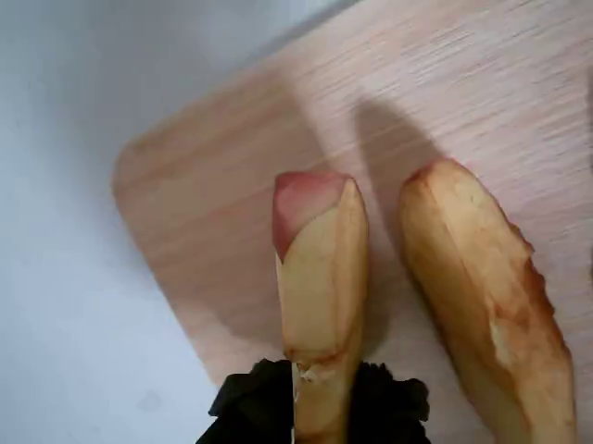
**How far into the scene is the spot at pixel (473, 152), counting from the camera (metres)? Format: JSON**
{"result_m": 0.092}

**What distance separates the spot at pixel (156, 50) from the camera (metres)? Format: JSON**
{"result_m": 0.114}

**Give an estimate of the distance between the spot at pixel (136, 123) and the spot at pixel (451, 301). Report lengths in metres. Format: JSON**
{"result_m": 0.119}

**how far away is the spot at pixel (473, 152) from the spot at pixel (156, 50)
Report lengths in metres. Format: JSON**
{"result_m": 0.109}

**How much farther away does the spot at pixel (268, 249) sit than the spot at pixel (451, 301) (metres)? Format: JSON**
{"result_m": 0.031}

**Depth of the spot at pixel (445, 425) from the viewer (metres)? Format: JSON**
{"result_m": 0.107}

